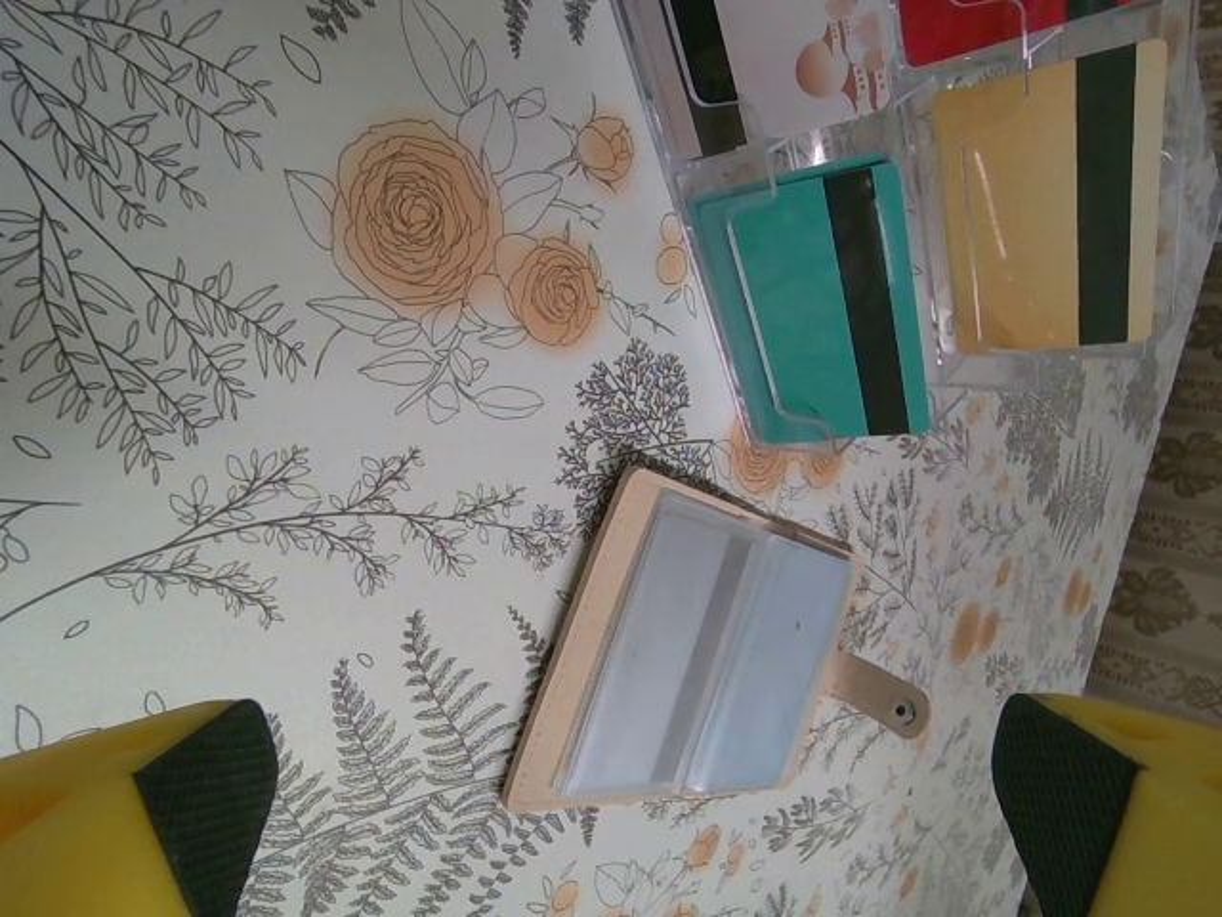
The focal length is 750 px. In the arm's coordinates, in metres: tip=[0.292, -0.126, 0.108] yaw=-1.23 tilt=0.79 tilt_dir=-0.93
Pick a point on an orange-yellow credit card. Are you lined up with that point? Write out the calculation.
Orange-yellow credit card: pixel (1041, 191)
Going straight down, the gripper lands at: (323, 548)
Gap right in the image ≈ 0.184 m
Gap up in the image ≈ 0.078 m
Image right, in the arm's axes = (cos(yaw), sin(yaw)) = (cos(-1.23), sin(-1.23)) = (0.334, -0.942)
Image up, in the arm's axes = (-sin(yaw), cos(yaw)) = (0.942, 0.334)
Move = gap right × image right + gap up × image up = 0.184 × (0.334, -0.942) + 0.078 × (0.942, 0.334) = (0.135, -0.147) m
New position = tip + move = (0.292, -0.126) + (0.135, -0.147) = (0.427, -0.273) m
Distance to move = √(0.135² + (-0.147)²) = 0.200 m
Lined up (within 0.02 m)? 0.200 ≥ 0.02, so no
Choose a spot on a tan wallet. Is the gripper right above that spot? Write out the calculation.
Tan wallet: pixel (697, 660)
Going straight down, the gripper lands at: (323, 548)
Gap right in the image ≈ 0.113 m
Gap up in the image ≈ -0.067 m
Image right, in the arm's axes = (cos(yaw), sin(yaw)) = (cos(-1.23), sin(-1.23)) = (0.334, -0.942)
Image up, in the arm's axes = (-sin(yaw), cos(yaw)) = (0.942, 0.334)
Move = gap right × image right + gap up × image up = 0.113 × (0.334, -0.942) + (-0.067) × (0.942, 0.334) = (-0.025, -0.129) m
New position = tip + move = (0.292, -0.126) + (-0.025, -0.129) = (0.267, -0.255) m
Distance to move = √((-0.025)² + (-0.129)²) = 0.131 m
Lined up (within 0.02 m)? 0.131 ≥ 0.02, so no
